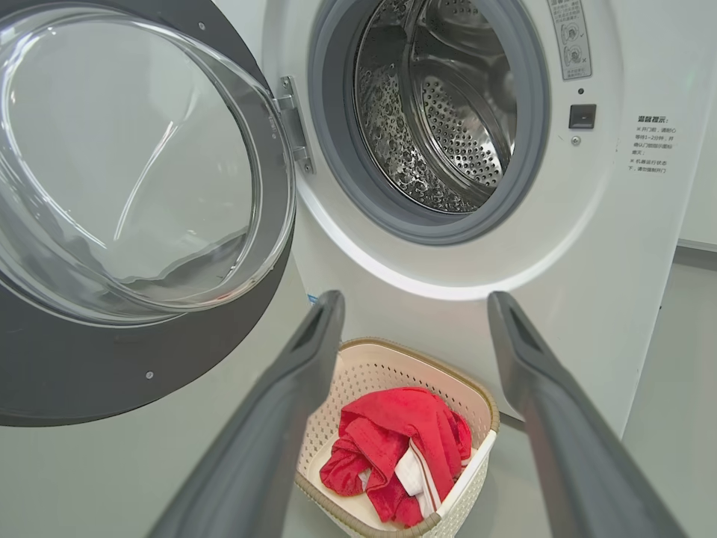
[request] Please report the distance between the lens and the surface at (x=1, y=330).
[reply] 11.3 inches
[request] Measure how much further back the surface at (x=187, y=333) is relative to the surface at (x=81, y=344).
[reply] 3.1 inches
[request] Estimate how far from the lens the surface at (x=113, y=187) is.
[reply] 13.1 inches
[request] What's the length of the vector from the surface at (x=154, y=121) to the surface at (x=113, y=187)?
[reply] 2.8 inches
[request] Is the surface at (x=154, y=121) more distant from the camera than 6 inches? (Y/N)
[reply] Y
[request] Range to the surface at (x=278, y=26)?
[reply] 17.4 inches
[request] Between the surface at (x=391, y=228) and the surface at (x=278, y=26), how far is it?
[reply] 11.3 inches
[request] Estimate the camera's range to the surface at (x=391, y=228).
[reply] 21.0 inches
